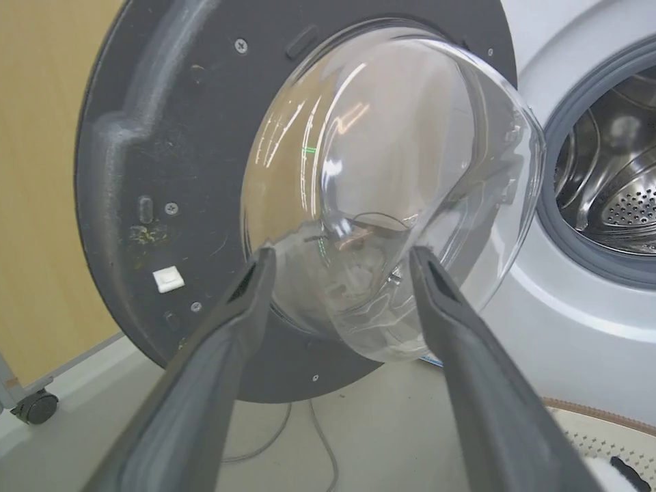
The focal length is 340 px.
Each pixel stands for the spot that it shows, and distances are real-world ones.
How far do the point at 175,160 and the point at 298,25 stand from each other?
11.9 centimetres

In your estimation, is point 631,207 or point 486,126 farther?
point 631,207

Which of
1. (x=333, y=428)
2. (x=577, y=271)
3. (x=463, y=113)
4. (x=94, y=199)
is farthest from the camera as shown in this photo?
(x=333, y=428)

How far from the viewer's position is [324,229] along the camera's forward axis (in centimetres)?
23.9

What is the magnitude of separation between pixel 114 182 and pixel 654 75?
0.893 m

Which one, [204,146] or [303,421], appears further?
[303,421]

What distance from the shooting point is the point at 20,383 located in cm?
62.8

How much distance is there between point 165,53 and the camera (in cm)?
18.4

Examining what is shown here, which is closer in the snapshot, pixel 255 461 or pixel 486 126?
pixel 486 126

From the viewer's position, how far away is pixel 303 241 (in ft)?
0.785

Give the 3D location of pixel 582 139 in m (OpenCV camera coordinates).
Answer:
(0.576, -0.243, 0.702)

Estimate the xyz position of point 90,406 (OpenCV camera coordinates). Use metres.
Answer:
(-0.483, 0.328, 0.698)

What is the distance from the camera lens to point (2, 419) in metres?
0.637

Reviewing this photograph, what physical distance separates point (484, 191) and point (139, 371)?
82.1 centimetres

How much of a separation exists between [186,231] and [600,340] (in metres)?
0.615

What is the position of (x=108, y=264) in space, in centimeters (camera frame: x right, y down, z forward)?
(-13.1, 1.1, 20.6)

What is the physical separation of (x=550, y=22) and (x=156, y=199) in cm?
47.7

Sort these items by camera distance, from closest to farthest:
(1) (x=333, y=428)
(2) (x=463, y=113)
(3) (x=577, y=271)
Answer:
(2) (x=463, y=113), (3) (x=577, y=271), (1) (x=333, y=428)

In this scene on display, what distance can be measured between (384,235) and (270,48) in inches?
5.86

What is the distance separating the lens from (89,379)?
74.6 cm

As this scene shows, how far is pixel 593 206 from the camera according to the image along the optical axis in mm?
750

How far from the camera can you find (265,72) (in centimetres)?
21.5

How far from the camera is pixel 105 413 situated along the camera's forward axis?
684mm
